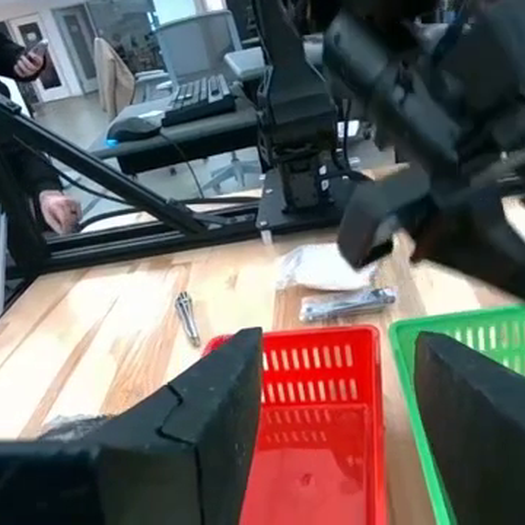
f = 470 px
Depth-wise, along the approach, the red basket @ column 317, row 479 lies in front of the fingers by 11.9 cm.
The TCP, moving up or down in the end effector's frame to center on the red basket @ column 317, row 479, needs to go 16.0 cm down.
